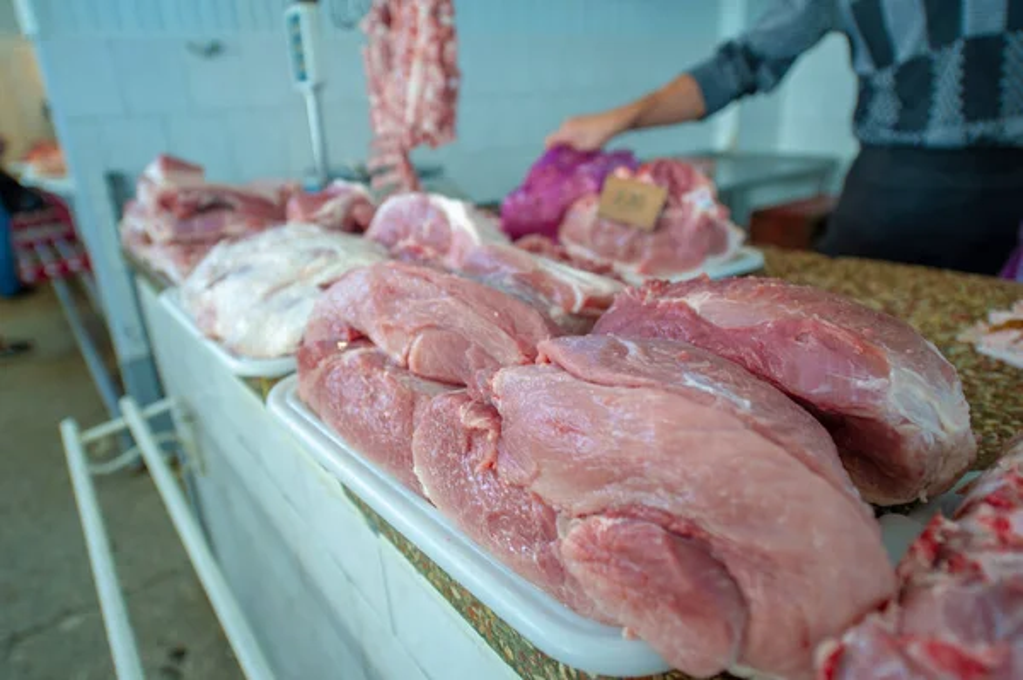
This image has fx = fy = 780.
How far do you reckon the price tag at x=631, y=201 is from the raw pork meat cut at x=827, y=370 in mm? Answer in JSON.

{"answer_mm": 658}

How much farther from the viewer is the price tag at x=631, y=201 than point x=650, y=532 in mm? Answer in JSON.

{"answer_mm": 677}

I'd like the distance from the camera to the raw pork meat cut at x=827, y=370. (in mm) Answer in JSON.

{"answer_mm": 532}

camera to point x=251, y=319 distance pls
(in mm) Answer in JSON.

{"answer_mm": 856}

Can you tell how far point x=340, y=409 is from the camera in mm? Answer in JSON.

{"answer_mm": 678}

Can you tell how far point x=994, y=142 is from the camera in mm? Answer in JSON.

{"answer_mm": 1224}

Point x=994, y=142 to point x=251, y=319, how far in mm? Answer in JSON.

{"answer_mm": 1142}

